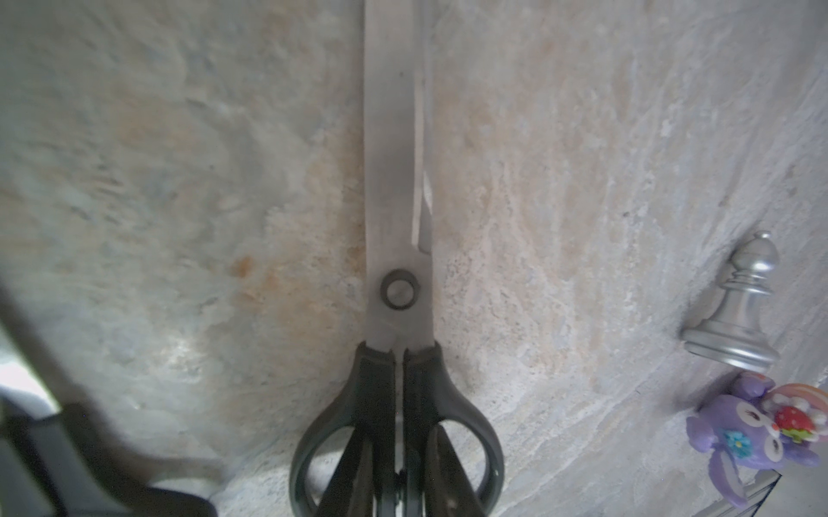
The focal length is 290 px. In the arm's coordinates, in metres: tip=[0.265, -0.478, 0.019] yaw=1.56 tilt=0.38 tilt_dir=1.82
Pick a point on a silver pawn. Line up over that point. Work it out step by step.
Silver pawn: at (734, 308)
Spot straight below the gripper: (405, 422)
Offset right in the image ≈ 0.142 m
Offset up in the image ≈ 0.021 m
Image right, in the arm's axes = (cos(yaw), sin(yaw)) = (cos(1.56), sin(1.56)) = (0.011, 1.000)
Image up, in the arm's axes = (-sin(yaw), cos(yaw)) = (-1.000, 0.011)
Move = offset right × image right + offset up × image up = 0.142 × (0.011, 1.000) + 0.021 × (-1.000, 0.011) = (-0.019, 0.142) m
Target = tip + move = (0.265, -0.478) + (-0.019, 0.142) = (0.246, -0.336) m
Length of the move = √((-0.019)² + 0.142²) = 0.143 m
Lined up before the move (within 0.02 m)? 0.143 ≥ 0.02, so no
